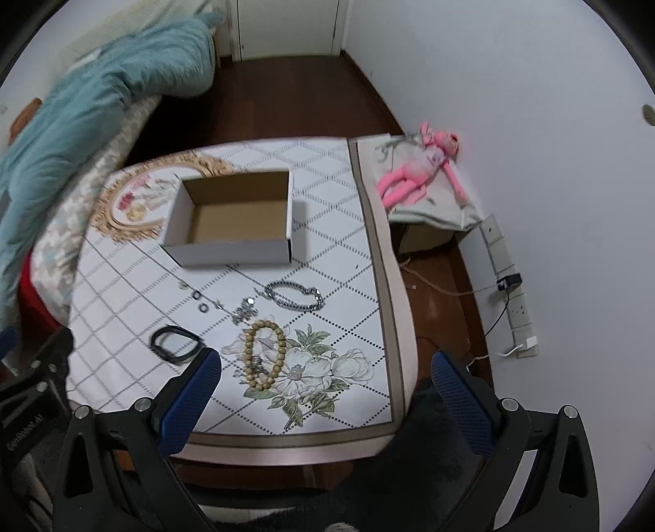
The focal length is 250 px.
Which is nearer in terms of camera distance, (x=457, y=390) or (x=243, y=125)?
(x=457, y=390)

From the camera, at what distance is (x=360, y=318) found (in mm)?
348

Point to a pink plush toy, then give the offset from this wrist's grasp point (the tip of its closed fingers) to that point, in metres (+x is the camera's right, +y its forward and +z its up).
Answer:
(418,167), offset (0.307, 0.618, 0.405)

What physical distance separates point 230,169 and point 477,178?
0.717 meters

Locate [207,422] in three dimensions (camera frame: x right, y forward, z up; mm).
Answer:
(-159, 275, -194)

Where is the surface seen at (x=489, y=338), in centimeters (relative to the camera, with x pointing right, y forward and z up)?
(55.3, 71.1, -20.4)

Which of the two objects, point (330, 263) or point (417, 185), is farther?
point (417, 185)

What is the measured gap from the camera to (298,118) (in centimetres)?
113.9

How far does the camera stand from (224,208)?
38.9 centimetres

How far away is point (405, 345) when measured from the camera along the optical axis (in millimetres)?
345

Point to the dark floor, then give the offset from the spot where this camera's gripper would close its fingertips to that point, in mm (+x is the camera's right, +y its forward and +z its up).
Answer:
(446, 311), offset (434, 704, -83)

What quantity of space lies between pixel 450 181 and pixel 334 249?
0.617 meters

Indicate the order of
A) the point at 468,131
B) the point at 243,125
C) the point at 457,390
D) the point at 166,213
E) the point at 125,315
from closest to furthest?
the point at 457,390, the point at 125,315, the point at 166,213, the point at 468,131, the point at 243,125

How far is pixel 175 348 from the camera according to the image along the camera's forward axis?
305 millimetres

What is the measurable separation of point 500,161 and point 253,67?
1.870 meters

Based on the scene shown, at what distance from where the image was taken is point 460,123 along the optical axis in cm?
65.8

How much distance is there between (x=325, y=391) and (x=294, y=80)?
179.9 cm

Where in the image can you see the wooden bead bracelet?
(264,354)

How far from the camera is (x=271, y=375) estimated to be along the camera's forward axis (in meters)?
0.307

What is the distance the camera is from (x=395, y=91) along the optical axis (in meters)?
1.008
